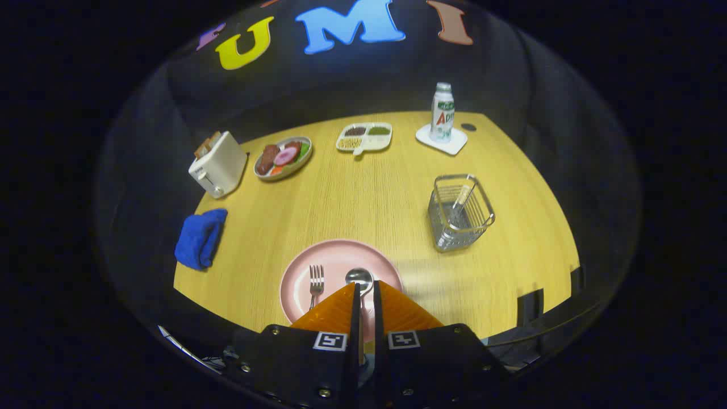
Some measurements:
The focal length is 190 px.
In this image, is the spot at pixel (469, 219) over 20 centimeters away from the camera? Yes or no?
yes
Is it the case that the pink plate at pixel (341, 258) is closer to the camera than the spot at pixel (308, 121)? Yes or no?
yes
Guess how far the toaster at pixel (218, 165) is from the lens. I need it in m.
~0.385 meters
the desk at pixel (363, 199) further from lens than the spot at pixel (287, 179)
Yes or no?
no
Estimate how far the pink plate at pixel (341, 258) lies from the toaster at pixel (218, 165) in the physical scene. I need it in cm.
~45.5 centimeters
